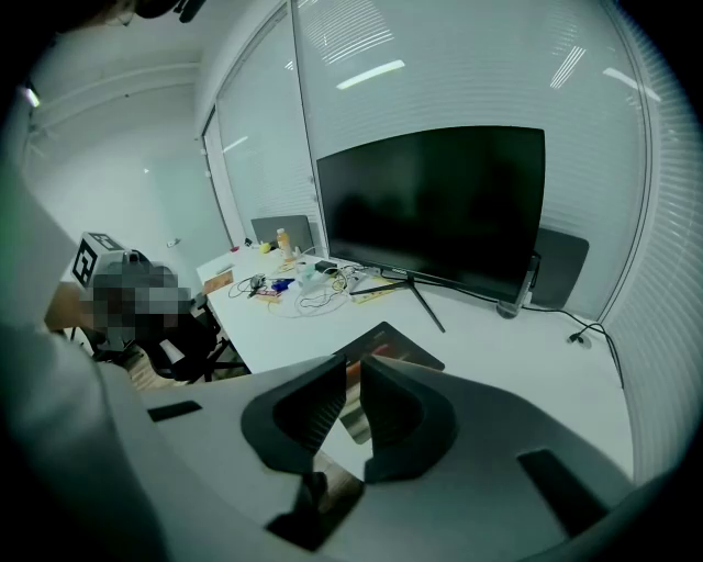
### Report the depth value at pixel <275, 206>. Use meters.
I'd estimate 1.030 m.

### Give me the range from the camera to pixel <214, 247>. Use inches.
I'd estimate 83.6 in.

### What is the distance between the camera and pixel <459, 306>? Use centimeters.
About 46.1 cm from the camera.

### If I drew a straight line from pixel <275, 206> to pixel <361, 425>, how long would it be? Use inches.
Looks like 47.7 in.

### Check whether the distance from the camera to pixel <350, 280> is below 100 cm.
Yes.

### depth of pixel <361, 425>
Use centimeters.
It's about 24.1 cm away.

